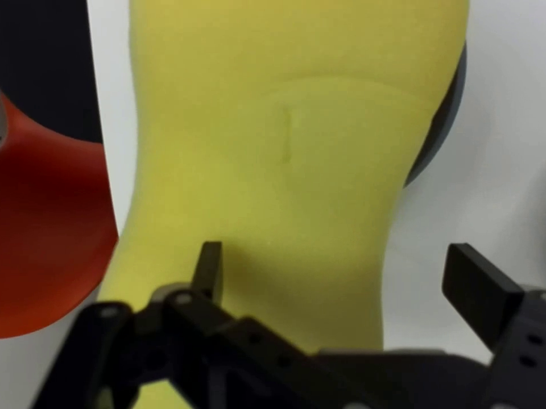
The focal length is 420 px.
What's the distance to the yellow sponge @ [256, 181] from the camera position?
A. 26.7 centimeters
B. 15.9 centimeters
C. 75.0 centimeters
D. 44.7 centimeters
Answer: B.
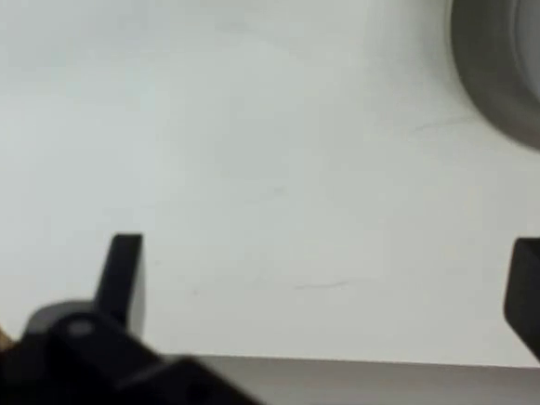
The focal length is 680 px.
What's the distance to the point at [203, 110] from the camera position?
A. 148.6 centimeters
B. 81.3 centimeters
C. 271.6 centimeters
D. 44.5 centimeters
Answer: D.
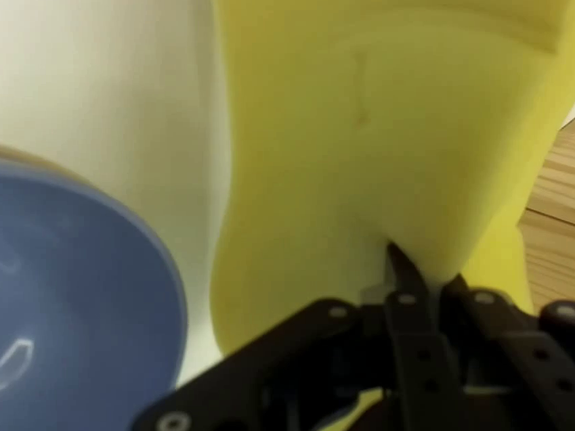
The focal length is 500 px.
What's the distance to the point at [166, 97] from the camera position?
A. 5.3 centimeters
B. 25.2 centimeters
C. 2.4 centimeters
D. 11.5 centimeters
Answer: B.
